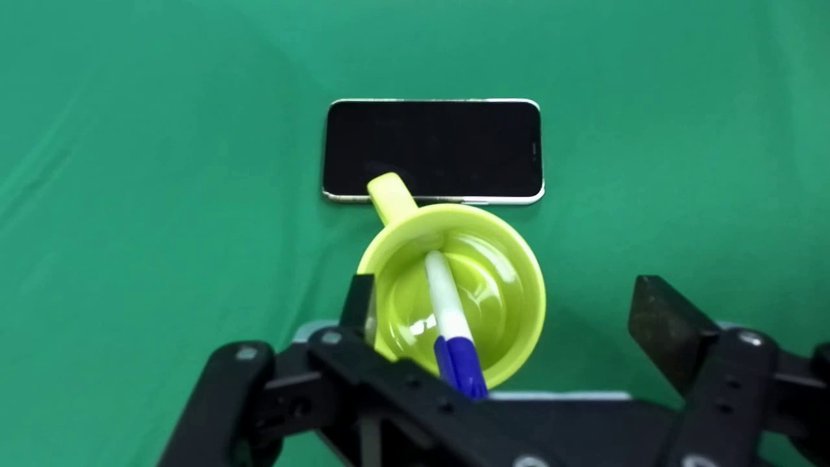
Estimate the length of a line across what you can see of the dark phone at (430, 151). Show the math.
True span ≈ 14.7 cm
Opposite edges: (323, 151), (541, 151)
Apparent span = 541 − 323 = 218 px
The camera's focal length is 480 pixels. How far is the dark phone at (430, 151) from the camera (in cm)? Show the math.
Depth = focal length × true span ÷ apparent span = 480 × 14.7 ÷ 218 = 32.4 cm
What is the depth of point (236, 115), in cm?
34.0
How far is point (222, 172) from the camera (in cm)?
33.0
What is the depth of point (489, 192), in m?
0.31
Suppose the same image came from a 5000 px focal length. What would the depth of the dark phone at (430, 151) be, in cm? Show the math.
Depth = focal length × true span ÷ apparent span = 5000 × 14.7 ÷ 218 = 337.2 cm
